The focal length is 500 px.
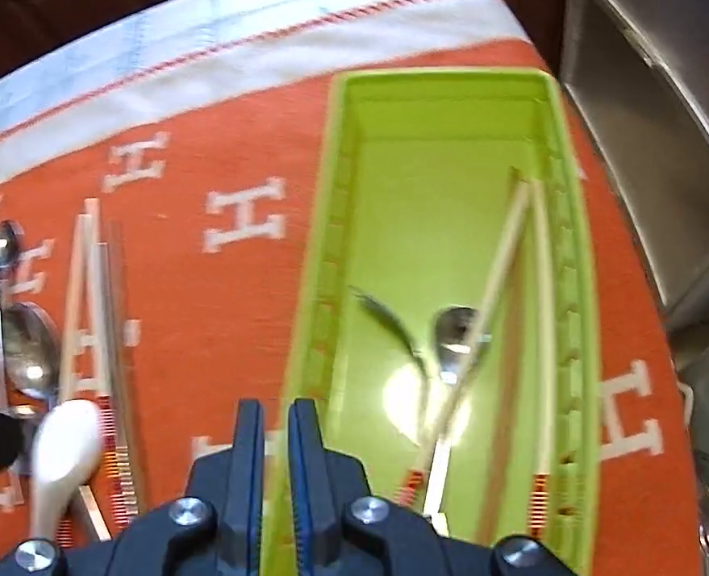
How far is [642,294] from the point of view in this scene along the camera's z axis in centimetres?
21.8

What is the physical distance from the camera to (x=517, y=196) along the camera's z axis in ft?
0.816

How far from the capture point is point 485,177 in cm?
26.0

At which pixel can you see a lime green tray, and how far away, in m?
[441,107], 0.260 m

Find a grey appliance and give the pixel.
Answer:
(698, 51)

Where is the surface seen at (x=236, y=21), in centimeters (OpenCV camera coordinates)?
(-9.6, -23.7, 38.3)

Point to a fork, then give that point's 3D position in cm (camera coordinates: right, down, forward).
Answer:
(393, 326), at (1.8, 1.8, 23.3)

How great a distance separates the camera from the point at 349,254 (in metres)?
0.248

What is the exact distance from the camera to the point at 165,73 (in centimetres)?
36.1

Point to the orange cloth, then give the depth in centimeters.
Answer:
[223, 278], 26.2 centimeters

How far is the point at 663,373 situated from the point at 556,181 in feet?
0.345

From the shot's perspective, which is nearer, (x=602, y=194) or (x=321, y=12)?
(x=602, y=194)

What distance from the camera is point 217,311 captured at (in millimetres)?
254

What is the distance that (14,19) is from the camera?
669 millimetres

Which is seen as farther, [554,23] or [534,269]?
[554,23]

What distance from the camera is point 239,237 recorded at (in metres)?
0.273

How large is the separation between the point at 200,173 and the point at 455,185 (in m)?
0.160

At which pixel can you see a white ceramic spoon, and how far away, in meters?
(65, 446), 0.216 meters

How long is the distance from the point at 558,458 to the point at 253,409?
0.454 feet

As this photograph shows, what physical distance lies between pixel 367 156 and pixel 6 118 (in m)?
0.405

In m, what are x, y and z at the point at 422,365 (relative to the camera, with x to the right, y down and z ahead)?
(0.031, 0.035, 0.223)

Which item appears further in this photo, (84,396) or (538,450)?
(84,396)
